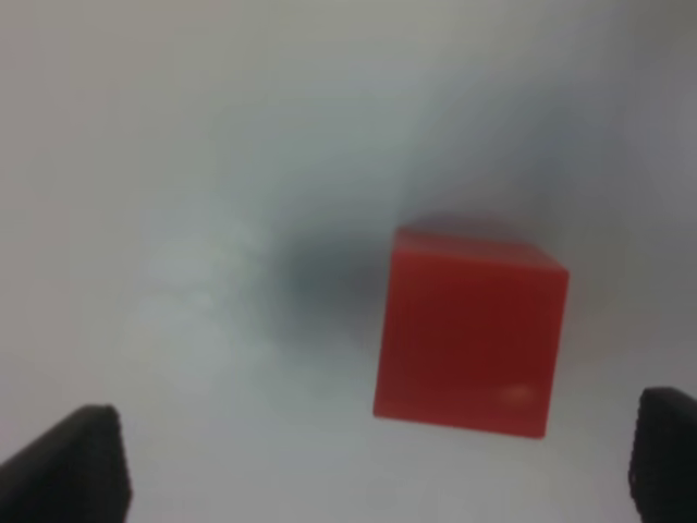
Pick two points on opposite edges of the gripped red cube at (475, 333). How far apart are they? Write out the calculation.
True size: about 3.7 cm
Edges: (384, 321), (558, 344)
Size in the image = sqrt((558 - 384)^2 + (344 - 321)^2) = 176 px
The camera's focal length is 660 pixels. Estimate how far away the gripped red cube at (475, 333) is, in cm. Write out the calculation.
Distance from the camera = focal length * true size / size in the image = 660 * 3.7 / 176 = 13.9 cm
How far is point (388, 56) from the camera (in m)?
0.176
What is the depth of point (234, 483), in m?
0.190
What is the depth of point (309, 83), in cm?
17.8
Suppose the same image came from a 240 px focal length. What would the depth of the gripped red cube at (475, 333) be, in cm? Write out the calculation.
Distance from the camera = focal length * true size / size in the image = 240 * 3.7 / 176 = 5.0 cm
